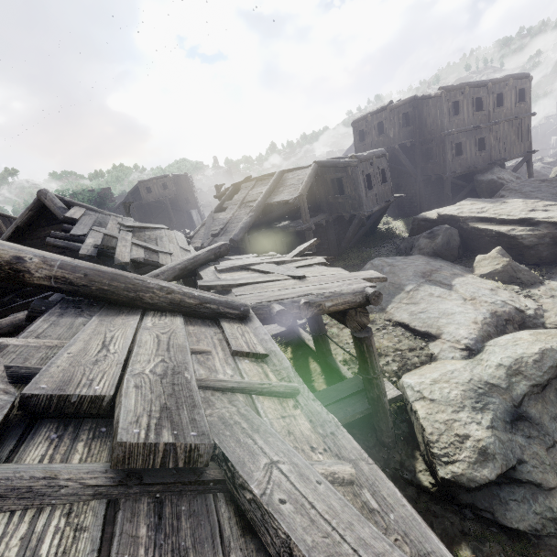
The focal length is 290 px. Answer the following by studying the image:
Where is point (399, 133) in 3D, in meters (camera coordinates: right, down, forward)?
(9.03, -10.82, 21.84)

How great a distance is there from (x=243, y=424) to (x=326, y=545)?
0.83 m

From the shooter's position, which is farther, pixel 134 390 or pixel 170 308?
pixel 170 308

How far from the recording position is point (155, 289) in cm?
369

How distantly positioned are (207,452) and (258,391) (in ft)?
3.52

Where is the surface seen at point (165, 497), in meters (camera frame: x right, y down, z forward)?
(-0.52, 1.01, 1.35)

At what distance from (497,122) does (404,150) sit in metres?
6.47

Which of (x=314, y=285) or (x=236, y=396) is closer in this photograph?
(x=236, y=396)

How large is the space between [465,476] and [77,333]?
636 centimetres

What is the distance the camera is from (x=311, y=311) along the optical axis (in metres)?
5.08

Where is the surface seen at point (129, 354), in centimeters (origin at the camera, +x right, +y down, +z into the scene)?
(-129, 66, 254)

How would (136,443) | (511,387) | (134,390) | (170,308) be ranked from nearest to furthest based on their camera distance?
(136,443) < (134,390) < (170,308) < (511,387)

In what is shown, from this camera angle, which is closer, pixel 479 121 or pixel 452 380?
pixel 452 380

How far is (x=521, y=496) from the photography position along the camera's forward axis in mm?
5355

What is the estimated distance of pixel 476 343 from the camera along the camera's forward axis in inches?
296

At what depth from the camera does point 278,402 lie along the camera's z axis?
247cm

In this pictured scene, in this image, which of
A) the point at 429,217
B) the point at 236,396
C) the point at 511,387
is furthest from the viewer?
the point at 429,217

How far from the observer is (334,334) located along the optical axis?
386 inches

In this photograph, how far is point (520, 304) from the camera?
9079 millimetres

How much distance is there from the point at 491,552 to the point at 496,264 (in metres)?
9.50

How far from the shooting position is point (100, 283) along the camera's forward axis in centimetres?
341

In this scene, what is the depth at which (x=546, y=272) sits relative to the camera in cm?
1123

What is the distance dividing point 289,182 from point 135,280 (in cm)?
1449
